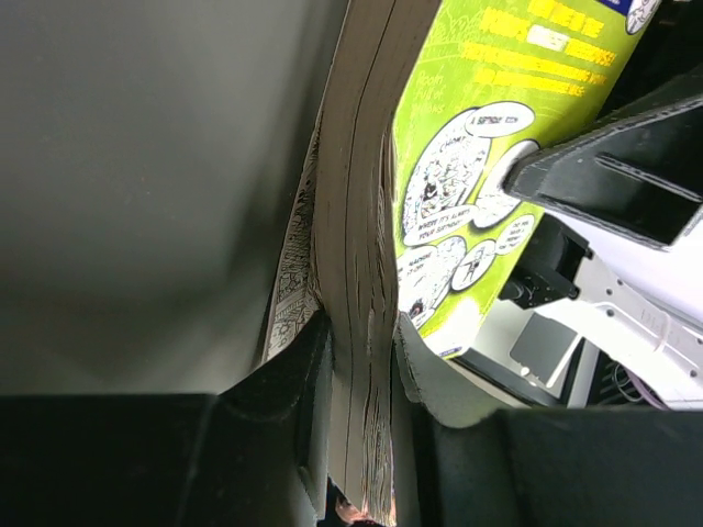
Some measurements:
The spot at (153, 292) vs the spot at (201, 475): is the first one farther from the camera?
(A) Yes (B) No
(A)
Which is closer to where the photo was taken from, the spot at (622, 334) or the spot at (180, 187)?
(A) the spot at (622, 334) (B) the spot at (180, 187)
(B)
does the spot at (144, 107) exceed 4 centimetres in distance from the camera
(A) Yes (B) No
(A)
